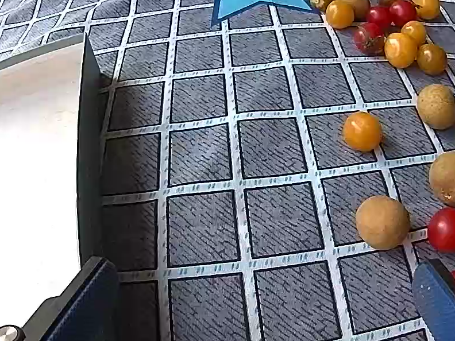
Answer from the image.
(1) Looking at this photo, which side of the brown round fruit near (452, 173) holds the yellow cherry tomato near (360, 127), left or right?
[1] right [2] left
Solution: 2
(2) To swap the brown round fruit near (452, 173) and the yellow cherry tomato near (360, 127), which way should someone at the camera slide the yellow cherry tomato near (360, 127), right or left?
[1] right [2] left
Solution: 1
